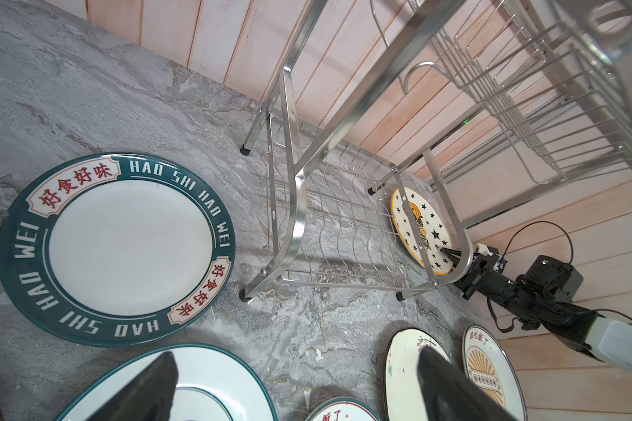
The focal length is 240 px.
Q: Is the lettered plate at (x=116, y=249) positioned to the left or right of the gripper in this frame?
A: Left.
Q: Forward distance along the tool axis, fingertips to the lettered plate at (x=116, y=249)?
A: 0.150 meters.
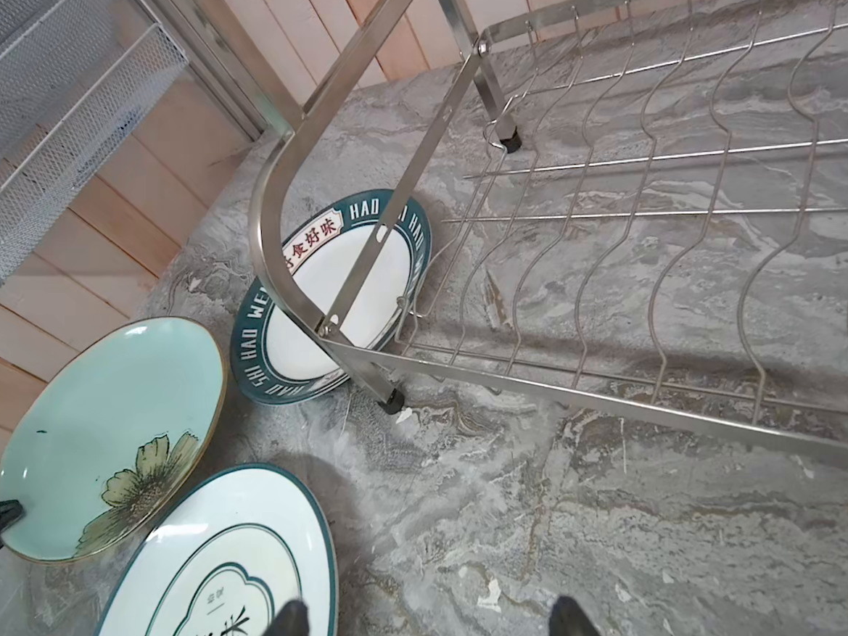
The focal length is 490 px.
Q: Is the pale green plate at (x=109, y=439) positioned to the left or right of the gripper in this frame?
A: Left.
Q: Forward distance along the tool axis, fingertips to the pale green plate at (x=109, y=439)?
A: 0.265 meters.
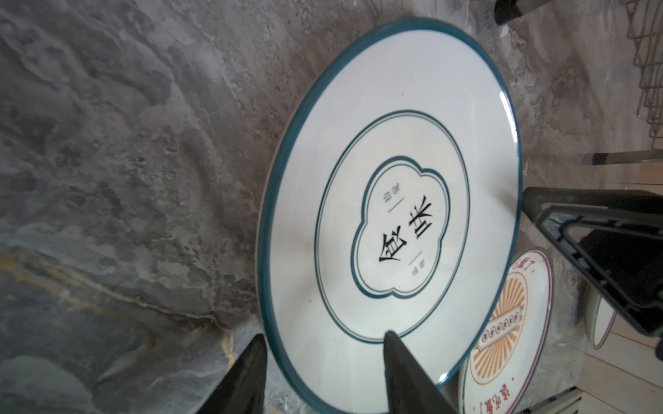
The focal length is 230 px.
Q: Is the plate at (x=387, y=229) positioned to the left or right of the gripper in this frame?
A: Right.
Q: Forward distance along the tool axis, fingertips to the plate at (x=387, y=229)?
A: 0.051 meters.
